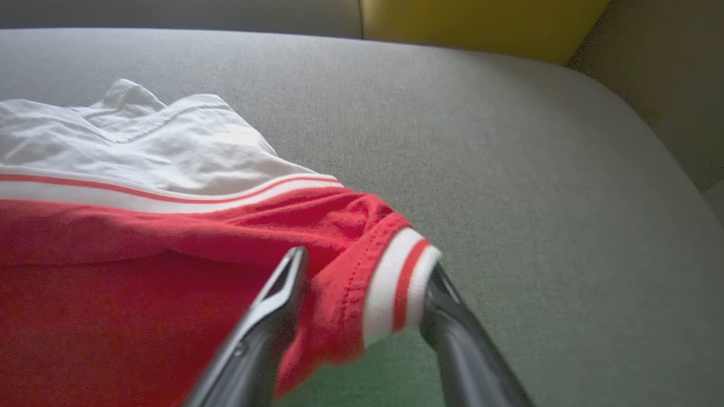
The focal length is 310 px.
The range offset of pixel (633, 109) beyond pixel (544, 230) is 15 cm.
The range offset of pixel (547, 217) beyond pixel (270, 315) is 15 cm.
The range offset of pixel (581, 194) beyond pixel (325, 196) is 10 cm.
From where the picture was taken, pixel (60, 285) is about 14 cm away.
